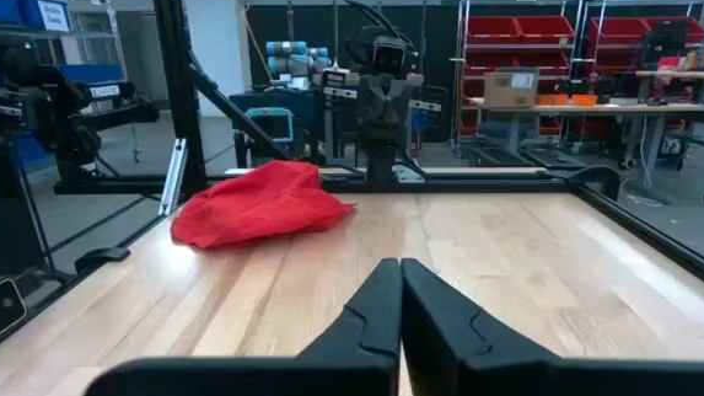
The spot at <327, 26> — depth?
(A) 2.32m (B) 3.77m
Answer:
B
Let me know the depth of the spot at <285, 20>.
(A) 3.81m (B) 7.08m
Answer:
A
Which is nearer to the camera, would you say: the spot at <166, 353> or the spot at <323, 21>?
(A) the spot at <166, 353> (B) the spot at <323, 21>
Answer:
A
How far are the spot at <327, 26> and the spot at <285, 20> from each other?
(A) 0.25m (B) 0.15m (C) 0.40m
Answer:
C
